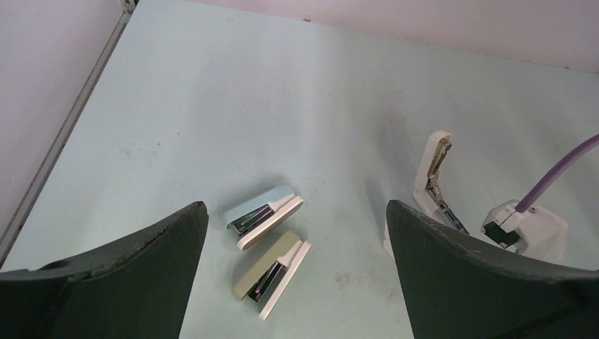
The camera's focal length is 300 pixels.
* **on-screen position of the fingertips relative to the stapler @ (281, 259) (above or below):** above
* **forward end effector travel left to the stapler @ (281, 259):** 68 mm
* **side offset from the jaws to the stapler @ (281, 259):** left: 22 mm
